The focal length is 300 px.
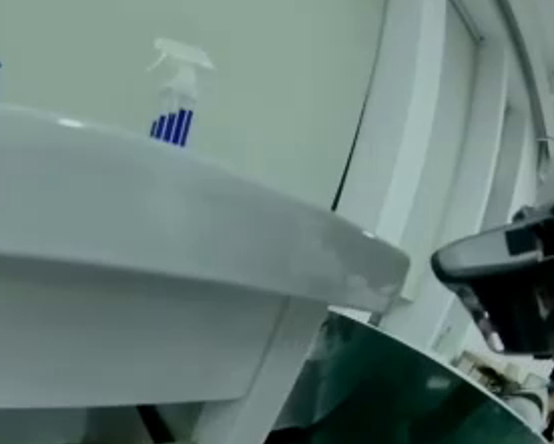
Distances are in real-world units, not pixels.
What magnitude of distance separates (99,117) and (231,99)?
389 mm

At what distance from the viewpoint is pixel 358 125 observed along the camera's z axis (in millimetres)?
1343

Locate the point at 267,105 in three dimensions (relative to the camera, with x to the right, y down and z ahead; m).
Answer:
(-0.016, -0.367, 1.022)

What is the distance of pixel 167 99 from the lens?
0.41 metres

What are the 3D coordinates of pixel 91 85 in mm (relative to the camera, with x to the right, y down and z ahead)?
(-401, -358, 654)

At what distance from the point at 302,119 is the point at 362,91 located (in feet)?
1.23

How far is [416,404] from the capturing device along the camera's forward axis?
0.53 m

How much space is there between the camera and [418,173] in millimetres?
1335

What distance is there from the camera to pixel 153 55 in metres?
0.75

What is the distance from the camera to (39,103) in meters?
0.57

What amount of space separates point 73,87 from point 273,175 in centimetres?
65.7

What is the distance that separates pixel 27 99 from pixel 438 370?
3.202 feet

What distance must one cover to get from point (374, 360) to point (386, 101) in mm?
1039

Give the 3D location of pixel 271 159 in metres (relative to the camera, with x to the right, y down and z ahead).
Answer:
(-0.013, -0.204, 1.068)

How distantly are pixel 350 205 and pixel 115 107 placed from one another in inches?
35.63

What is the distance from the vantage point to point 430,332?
1.81 m

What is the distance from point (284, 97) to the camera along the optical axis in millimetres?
1062

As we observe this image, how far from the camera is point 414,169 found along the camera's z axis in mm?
1306
